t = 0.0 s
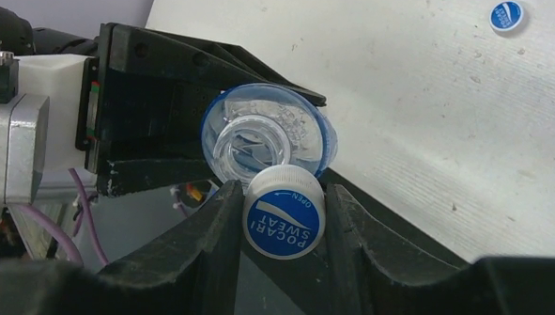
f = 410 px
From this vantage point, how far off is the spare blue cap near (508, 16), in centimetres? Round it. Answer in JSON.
{"result_cm": 35}
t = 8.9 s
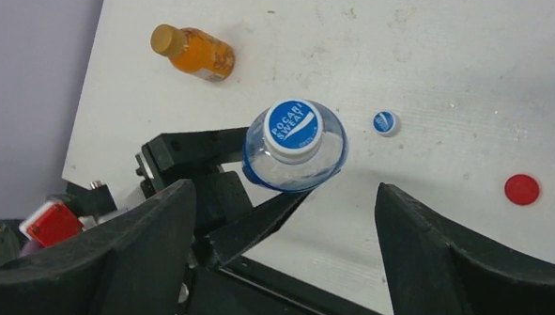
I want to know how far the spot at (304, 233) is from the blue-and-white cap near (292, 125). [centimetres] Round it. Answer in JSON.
{"result_cm": 35}
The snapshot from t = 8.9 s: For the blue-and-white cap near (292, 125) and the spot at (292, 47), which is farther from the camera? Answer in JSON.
{"result": "spot at (292, 47)"}
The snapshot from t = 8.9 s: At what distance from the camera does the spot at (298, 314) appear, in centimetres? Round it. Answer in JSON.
{"result_cm": 53}
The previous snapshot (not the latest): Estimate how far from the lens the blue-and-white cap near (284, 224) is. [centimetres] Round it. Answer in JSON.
{"result_cm": 13}
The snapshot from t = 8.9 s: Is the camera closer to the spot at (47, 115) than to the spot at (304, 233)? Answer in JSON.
{"result": false}
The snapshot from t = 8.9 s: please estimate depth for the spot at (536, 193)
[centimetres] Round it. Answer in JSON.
{"result_cm": 40}
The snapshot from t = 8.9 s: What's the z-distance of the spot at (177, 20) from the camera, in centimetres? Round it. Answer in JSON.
{"result_cm": 68}
